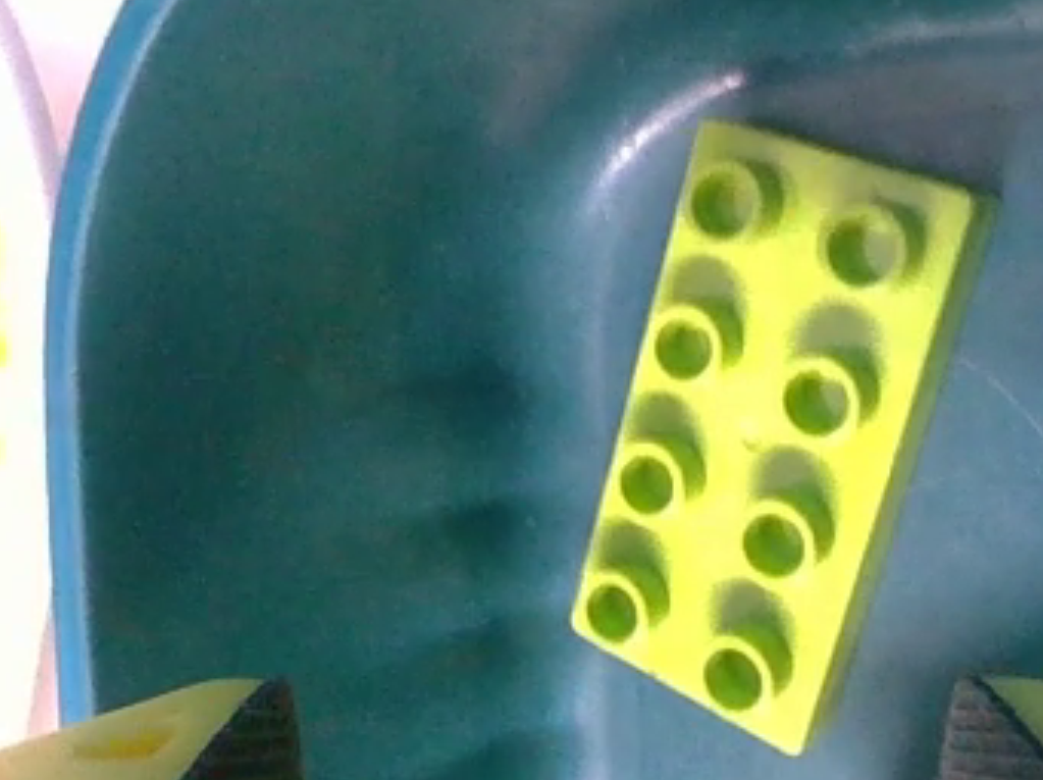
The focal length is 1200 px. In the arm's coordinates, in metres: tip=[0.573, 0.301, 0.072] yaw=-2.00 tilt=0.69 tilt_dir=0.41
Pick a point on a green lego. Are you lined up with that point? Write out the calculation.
Green lego: at (821, 267)
Going straight down, the gripper lands at: (824, 609)
Offset right in the image ≈ 0.002 m
Offset up in the image ≈ 0.036 m
Image right, in the arm's axes = (cos(yaw), sin(yaw)) = (cos(-2.00), sin(-2.00)) = (-0.416, -0.909)
Image up, in the arm's axes = (-sin(yaw), cos(yaw)) = (0.909, -0.416)
Move = offset right · image right + offset up · image up = 0.002 · (-0.416, -0.909) + 0.036 · (0.909, -0.416) = (0.032, -0.017) m
Target = tip + move = (0.573, 0.301) + (0.032, -0.017) = (0.605, 0.284) m
Distance to move = √(0.032² + (-0.017)²) = 0.036 m
Lined up (within 0.02 m)? 0.036 ≥ 0.02, so no
